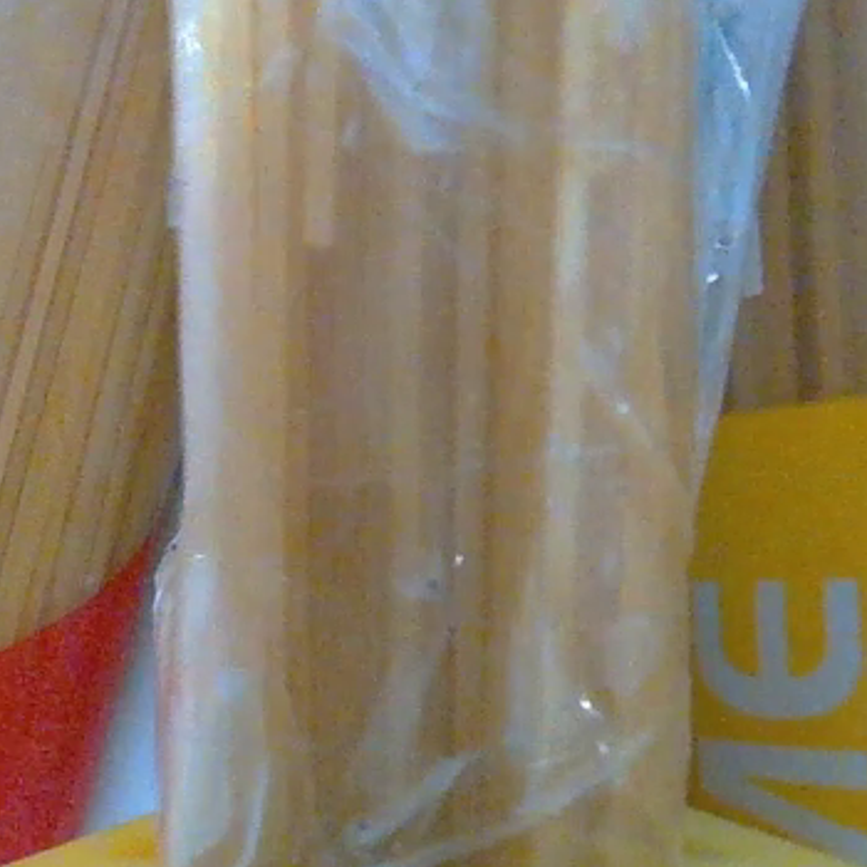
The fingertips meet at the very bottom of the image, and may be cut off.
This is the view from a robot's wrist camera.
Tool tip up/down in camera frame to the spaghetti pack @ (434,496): up
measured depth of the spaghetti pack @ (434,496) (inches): 2.5
